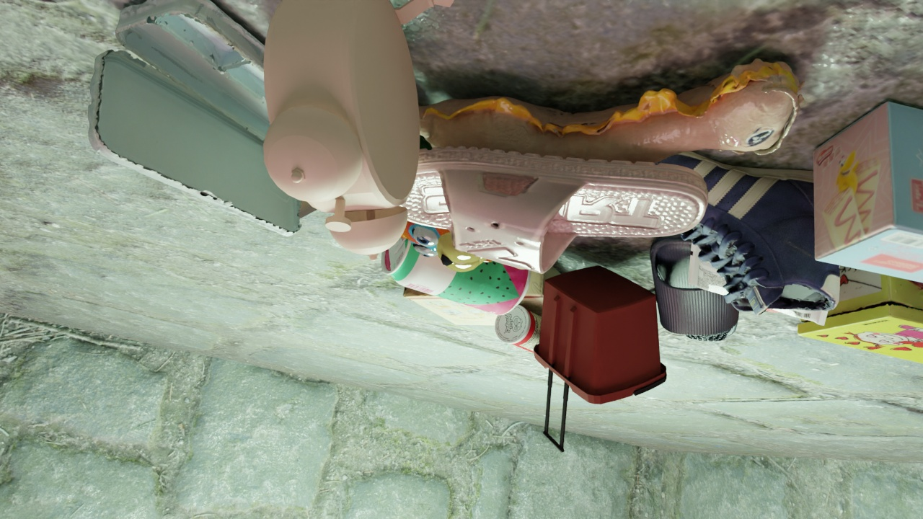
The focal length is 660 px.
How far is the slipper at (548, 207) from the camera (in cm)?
48.7
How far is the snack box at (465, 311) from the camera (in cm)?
93.7
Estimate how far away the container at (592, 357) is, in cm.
81.4
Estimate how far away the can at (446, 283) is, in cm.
77.9
